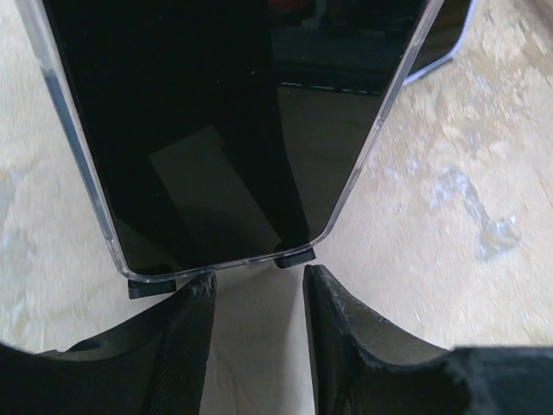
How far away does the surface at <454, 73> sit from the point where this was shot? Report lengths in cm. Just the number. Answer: 22.2
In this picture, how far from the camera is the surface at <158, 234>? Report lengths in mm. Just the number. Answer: 110
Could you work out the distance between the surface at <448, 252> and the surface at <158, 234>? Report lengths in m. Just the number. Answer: 0.145
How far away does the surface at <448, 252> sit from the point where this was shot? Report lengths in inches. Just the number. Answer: 7.3
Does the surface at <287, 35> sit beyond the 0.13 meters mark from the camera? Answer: no
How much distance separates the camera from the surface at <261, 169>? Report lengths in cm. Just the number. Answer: 10.1
